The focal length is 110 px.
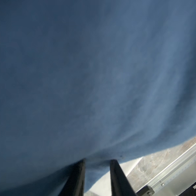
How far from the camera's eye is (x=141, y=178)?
23.0 cm

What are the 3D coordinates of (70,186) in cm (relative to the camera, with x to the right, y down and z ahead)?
(-1.6, 4.8, 6.3)

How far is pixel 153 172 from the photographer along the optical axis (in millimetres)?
241

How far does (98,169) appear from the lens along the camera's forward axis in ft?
0.36

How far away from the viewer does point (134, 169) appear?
0.627 feet

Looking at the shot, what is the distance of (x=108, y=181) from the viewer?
0.463 feet

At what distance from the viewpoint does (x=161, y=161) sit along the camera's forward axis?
0.742 ft

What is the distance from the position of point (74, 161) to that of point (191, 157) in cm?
35.1

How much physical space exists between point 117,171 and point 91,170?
0.04 metres

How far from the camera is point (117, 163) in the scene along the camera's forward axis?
81mm

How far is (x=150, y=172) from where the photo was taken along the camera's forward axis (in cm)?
23.3

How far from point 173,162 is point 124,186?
0.28 meters

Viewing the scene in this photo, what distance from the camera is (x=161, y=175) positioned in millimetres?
278

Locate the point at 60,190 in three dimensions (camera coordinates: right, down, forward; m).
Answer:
(-0.036, 0.083, 0.104)

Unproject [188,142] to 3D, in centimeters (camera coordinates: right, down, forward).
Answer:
(18.9, 8.8, 22.8)
